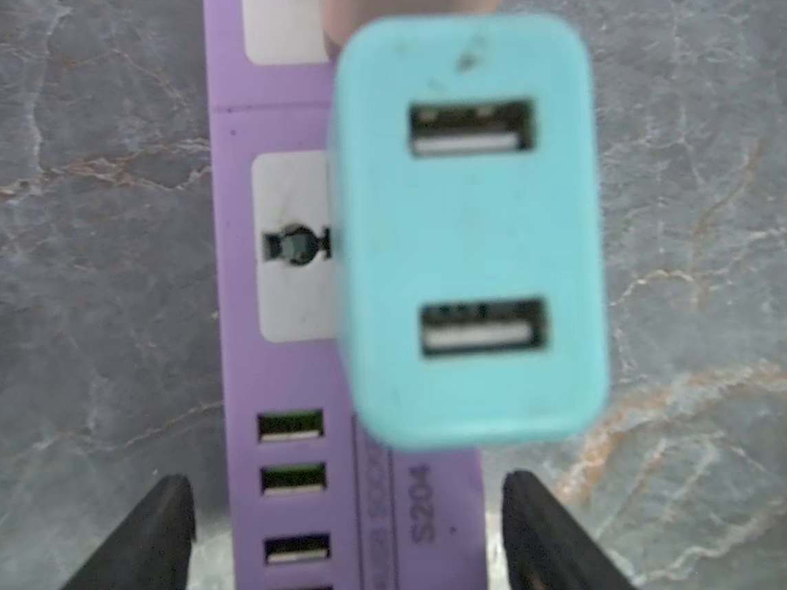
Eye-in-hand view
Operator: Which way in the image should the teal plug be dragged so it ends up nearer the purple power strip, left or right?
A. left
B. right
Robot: A
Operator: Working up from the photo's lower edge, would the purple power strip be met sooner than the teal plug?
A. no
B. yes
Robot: B
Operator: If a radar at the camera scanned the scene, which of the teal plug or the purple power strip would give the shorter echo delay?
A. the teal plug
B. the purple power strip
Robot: A
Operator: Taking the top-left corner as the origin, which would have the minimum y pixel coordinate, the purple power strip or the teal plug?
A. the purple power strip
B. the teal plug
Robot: B
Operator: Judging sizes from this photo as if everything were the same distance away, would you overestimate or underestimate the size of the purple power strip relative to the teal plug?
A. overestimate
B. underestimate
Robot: B
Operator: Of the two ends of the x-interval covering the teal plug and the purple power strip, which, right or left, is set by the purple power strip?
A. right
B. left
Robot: B
